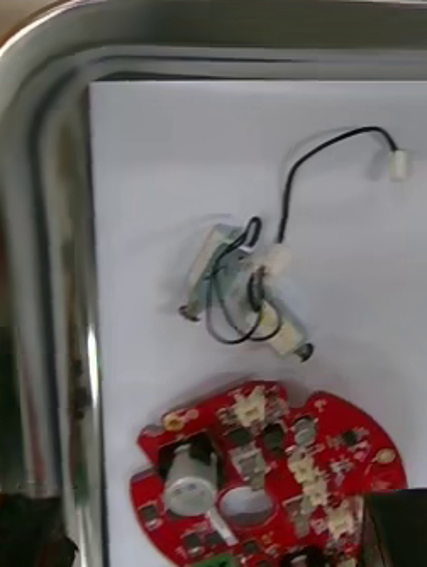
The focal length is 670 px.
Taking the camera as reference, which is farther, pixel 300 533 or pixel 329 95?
pixel 300 533

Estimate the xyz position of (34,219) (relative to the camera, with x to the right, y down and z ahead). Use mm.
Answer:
(-46, -17, 170)

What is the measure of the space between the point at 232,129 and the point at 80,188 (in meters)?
0.04

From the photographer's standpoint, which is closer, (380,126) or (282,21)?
(282,21)

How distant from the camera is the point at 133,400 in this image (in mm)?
217

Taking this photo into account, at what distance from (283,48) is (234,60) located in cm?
1.5

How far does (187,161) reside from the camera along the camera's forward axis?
0.606 ft

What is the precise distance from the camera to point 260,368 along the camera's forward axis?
21.9 centimetres

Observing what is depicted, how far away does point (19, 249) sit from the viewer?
0.543ft

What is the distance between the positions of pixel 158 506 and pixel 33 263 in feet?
0.34

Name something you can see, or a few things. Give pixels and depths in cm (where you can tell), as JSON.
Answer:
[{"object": "black cable", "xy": [321, 148]}, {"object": "round red circuit board", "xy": [263, 486], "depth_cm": 22.6}]

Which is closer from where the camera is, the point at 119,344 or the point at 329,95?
the point at 329,95

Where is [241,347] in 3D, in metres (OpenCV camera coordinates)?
(0.009, 0.020, 0.214)

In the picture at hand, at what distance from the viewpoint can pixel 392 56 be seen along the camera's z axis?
6.05 inches

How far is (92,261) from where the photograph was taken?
19.4 cm

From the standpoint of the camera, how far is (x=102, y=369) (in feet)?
0.69

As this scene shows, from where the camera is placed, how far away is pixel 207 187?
0.619 feet

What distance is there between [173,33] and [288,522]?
0.17 m
